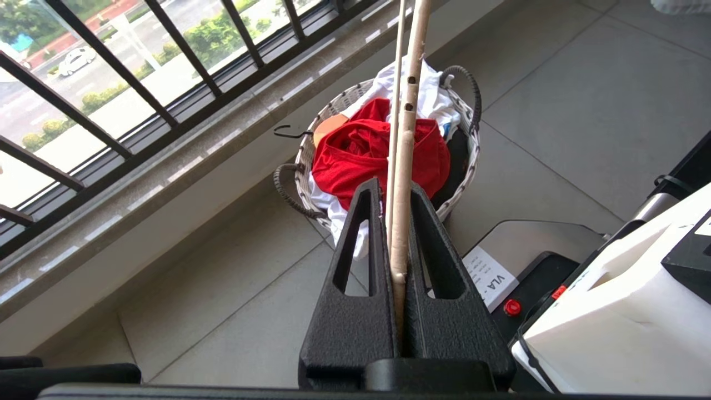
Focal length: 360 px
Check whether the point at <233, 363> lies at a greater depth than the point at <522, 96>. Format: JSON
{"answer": false}

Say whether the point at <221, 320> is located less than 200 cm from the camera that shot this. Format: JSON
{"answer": true}

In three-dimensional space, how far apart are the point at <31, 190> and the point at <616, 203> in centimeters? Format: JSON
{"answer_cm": 145.4}

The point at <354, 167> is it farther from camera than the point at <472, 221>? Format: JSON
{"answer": false}

